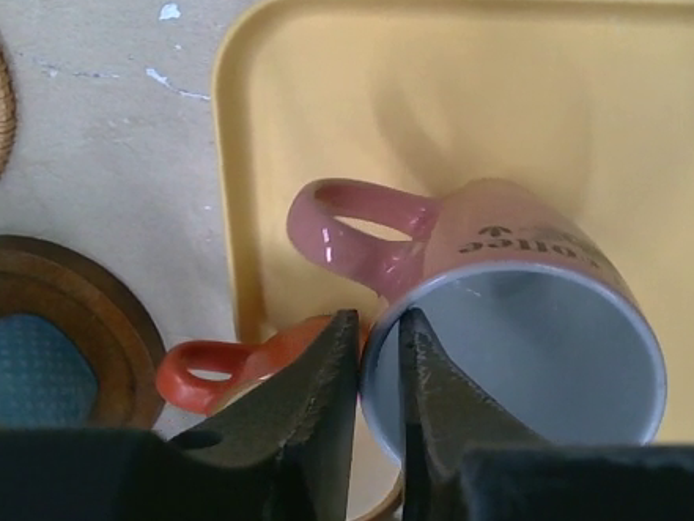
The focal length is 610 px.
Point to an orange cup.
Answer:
[282,354]

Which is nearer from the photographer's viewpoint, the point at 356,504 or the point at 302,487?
the point at 302,487

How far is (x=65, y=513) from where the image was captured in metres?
0.033

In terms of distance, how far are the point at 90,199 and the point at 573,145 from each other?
17.5 cm

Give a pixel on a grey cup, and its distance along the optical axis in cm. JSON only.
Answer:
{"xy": [532, 359], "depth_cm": 17.0}

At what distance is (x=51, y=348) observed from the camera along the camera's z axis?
0.241 m

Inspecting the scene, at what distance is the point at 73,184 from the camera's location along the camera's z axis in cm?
23.4

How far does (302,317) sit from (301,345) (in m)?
0.041

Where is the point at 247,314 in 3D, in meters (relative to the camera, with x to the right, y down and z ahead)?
(-0.036, 0.020, 0.236)

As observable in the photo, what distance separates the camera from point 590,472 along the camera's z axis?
3.2 cm

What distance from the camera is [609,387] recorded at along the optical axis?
0.142 meters

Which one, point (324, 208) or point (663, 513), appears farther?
point (324, 208)

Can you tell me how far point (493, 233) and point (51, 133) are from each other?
0.169 metres

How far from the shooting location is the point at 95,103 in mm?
219

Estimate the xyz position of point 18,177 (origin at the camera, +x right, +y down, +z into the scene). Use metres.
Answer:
(-0.120, -0.031, 0.236)

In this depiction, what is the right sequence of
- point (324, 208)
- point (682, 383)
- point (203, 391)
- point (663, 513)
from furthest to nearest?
point (682, 383), point (203, 391), point (324, 208), point (663, 513)

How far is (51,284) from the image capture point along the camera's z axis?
0.243 m

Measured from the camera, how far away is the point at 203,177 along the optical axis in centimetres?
22.5

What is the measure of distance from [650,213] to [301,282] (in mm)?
128
